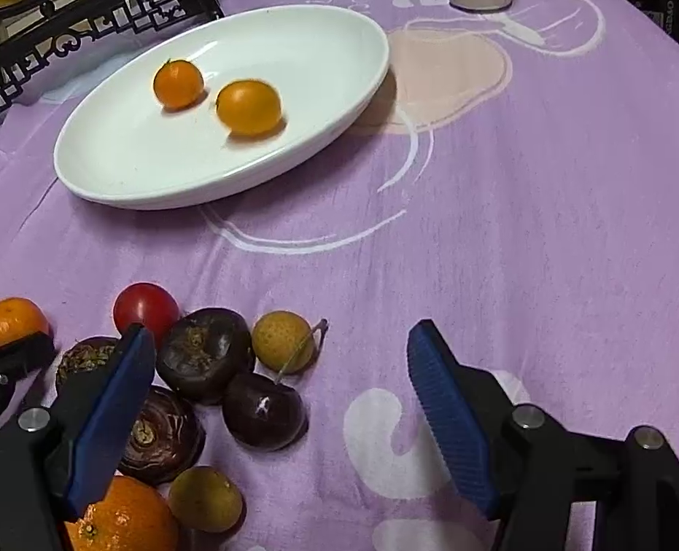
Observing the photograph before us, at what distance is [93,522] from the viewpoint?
0.386 ft

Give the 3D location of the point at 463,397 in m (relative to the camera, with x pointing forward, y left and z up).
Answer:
(0.090, -0.026, -0.026)

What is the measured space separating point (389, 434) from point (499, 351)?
0.052 meters

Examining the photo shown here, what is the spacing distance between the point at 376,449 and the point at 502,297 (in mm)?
78

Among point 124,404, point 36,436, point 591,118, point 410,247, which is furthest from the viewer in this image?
point 591,118

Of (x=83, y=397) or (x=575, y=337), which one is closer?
(x=83, y=397)

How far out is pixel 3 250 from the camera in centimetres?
26.5

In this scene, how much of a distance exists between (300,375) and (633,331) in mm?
138

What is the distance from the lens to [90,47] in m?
0.436

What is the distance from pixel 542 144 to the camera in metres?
0.226

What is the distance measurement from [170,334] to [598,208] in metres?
0.206

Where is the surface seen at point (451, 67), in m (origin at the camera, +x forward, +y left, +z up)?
(0.292, -0.084, 0.147)

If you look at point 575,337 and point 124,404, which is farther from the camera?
point 575,337

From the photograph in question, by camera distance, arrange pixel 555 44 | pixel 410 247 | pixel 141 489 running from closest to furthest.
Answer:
pixel 141 489
pixel 410 247
pixel 555 44

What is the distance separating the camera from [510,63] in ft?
0.926

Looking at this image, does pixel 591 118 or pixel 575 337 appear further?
pixel 591 118

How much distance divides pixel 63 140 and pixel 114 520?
277mm

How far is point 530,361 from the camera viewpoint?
0.520ft

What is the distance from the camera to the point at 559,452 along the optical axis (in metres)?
0.072

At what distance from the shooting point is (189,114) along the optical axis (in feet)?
1.028

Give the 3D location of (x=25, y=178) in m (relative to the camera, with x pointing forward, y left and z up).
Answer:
(0.323, 0.279, 0.079)

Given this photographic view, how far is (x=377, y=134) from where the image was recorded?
26.3cm

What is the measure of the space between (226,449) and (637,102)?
0.300 m
